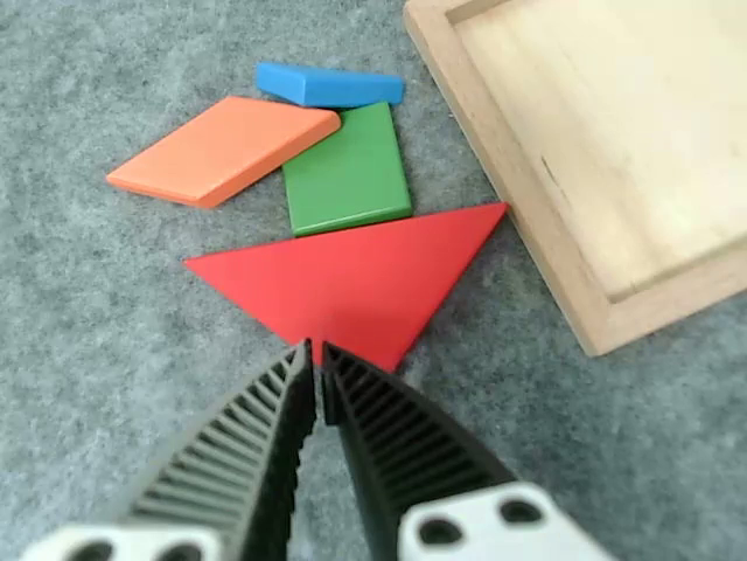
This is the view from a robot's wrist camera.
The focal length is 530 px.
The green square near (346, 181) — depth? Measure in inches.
approx. 6.3in

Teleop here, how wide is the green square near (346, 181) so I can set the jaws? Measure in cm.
approx. 3.6cm

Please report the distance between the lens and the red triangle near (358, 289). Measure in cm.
approx. 14.9cm

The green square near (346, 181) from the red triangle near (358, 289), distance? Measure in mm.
approx. 35mm

